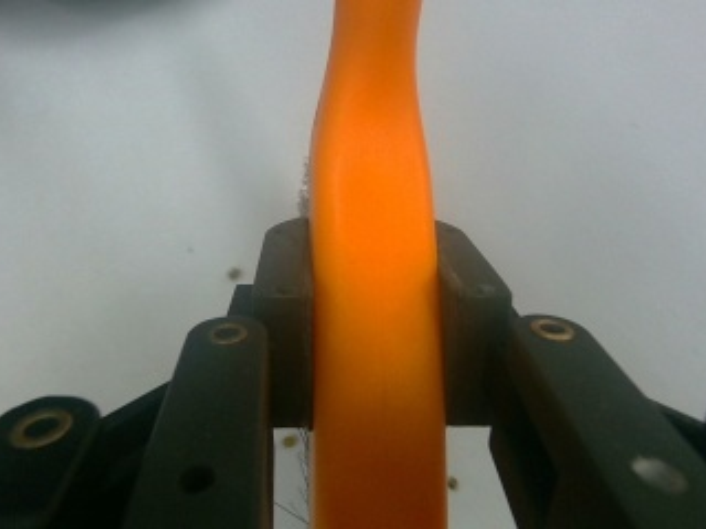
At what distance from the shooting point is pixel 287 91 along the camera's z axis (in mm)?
224

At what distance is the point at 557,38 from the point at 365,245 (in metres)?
0.220

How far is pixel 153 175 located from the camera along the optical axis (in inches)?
8.27

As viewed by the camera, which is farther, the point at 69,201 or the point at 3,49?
the point at 3,49

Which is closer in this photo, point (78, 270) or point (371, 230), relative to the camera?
point (371, 230)

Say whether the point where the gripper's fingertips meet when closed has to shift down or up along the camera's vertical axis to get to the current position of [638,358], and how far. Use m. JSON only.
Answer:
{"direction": "down", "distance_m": 0.030}

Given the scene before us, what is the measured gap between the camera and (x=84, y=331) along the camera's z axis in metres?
0.189

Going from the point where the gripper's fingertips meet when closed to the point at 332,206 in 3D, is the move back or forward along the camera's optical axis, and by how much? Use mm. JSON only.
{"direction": "back", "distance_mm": 41}

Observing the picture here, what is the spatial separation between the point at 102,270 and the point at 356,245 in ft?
0.542

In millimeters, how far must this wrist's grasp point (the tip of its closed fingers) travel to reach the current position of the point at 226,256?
104

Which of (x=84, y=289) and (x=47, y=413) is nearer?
(x=47, y=413)

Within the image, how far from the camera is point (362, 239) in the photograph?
0.232ft

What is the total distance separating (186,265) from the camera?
0.198 meters

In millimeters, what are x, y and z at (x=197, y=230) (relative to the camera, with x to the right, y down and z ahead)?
(-67, -15, 203)

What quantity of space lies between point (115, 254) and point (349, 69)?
0.536 ft

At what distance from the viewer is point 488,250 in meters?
0.204

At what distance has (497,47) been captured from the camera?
0.769ft

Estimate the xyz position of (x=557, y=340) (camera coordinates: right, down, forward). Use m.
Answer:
(0.029, 0.011, 0.070)

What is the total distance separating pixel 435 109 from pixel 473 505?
16.6cm

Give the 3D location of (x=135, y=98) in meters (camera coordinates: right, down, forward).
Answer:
(-0.103, -0.079, 0.221)

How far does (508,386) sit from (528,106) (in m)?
0.187

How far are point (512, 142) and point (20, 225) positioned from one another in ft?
0.726

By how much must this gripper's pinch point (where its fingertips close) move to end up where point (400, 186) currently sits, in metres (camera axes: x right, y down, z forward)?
(0.005, -0.018, -0.040)

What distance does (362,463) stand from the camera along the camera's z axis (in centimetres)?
7.1

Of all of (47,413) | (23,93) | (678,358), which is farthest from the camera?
(23,93)

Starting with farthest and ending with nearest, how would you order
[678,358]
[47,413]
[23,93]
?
[23,93] > [678,358] > [47,413]

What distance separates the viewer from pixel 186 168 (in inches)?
8.31
